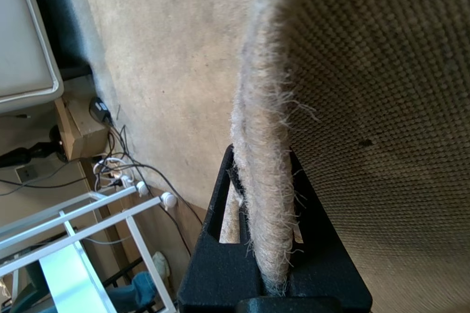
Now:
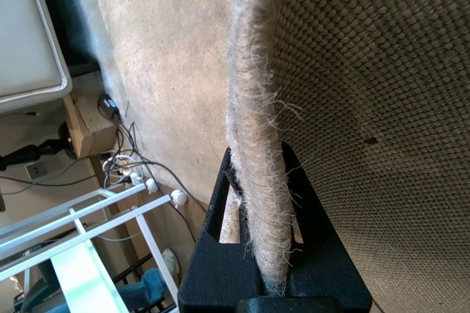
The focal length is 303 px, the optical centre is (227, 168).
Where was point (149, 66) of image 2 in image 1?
[140, 70]
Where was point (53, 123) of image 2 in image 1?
[44, 126]
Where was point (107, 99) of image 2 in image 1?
[99, 103]
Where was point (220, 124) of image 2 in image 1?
[210, 126]
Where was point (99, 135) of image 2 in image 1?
[90, 138]
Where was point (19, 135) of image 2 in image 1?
[9, 138]
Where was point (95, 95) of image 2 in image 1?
[86, 98]
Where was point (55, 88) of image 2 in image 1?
[47, 91]
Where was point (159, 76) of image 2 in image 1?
[150, 79]
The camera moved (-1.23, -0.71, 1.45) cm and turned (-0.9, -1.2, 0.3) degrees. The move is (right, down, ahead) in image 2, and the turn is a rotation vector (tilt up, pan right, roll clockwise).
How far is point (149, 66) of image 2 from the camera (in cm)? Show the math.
Match in image 1: (140, 70)
Lens distortion: small
Corrected for the turn = (140, 70) rotated by (0.9, 1.2, -0.3) degrees = (146, 66)
Shift in x = 146 − 149 = -3 px, too small to triangulate
Depth ≈ 83.5 cm
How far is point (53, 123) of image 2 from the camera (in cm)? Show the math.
Match in image 1: (44, 126)
Lens distortion: small
Corrected for the turn = (44, 126) rotated by (0.9, 1.2, -0.3) degrees = (52, 123)
Shift in x = 52 − 53 = -1 px, too small to triangulate
Depth ≈ 164.8 cm
